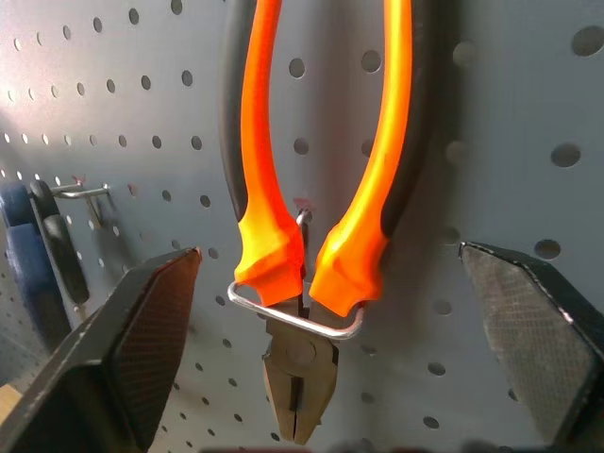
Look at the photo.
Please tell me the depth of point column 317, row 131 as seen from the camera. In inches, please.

4.6 inches

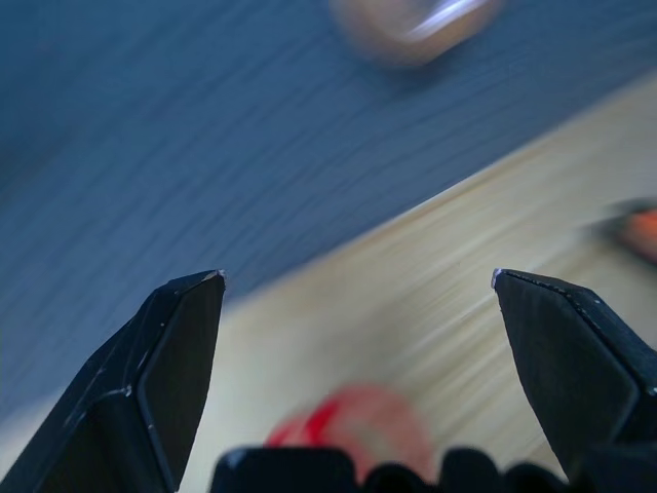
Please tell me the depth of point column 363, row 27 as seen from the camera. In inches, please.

7.2 inches

